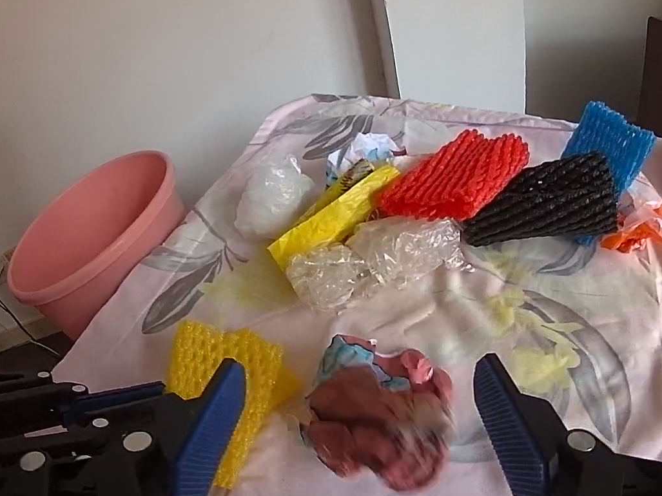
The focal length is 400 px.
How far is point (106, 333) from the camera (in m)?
0.246
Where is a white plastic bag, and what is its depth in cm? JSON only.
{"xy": [277, 194], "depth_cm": 26.6}
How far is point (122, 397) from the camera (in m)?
0.152
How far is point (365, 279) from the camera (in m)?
0.219
